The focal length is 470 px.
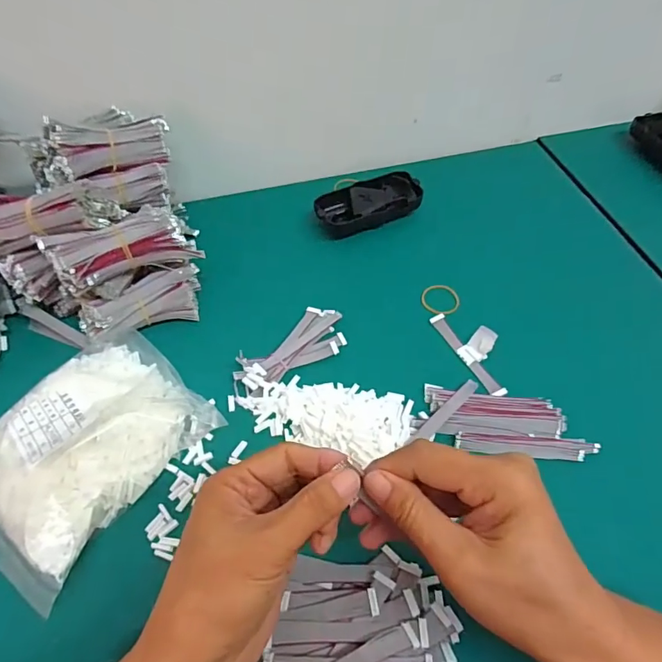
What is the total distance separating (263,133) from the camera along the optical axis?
501 mm

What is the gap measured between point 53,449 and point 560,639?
29.5 cm

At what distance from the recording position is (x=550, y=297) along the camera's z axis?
1.818 feet

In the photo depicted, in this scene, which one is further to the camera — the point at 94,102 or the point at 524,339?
the point at 524,339

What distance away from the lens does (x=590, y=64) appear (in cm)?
53.1

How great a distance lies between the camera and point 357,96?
0.50m

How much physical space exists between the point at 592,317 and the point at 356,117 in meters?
0.34

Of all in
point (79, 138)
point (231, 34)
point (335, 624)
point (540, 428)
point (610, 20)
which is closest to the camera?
point (335, 624)

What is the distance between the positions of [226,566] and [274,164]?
0.42 m

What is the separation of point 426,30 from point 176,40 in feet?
0.82

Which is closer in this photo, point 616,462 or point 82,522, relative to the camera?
point 82,522

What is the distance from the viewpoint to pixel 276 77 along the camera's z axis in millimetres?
485

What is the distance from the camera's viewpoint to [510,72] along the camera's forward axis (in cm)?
53.6

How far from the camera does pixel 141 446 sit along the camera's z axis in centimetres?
33.2

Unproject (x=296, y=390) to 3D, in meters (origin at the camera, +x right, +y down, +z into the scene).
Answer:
(-0.027, 0.047, 0.366)

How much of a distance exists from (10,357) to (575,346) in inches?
22.43

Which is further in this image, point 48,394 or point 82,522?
point 48,394

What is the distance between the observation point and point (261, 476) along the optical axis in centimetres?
24.8

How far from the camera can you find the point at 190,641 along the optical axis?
0.19 metres

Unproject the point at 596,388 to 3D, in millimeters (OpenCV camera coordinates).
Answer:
(285, 62, 501)

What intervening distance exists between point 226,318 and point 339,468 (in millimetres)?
290

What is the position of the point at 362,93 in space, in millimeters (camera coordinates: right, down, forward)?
(34, -256, 503)

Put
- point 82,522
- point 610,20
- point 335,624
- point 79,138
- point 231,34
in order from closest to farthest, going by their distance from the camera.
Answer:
1. point 335,624
2. point 82,522
3. point 79,138
4. point 231,34
5. point 610,20
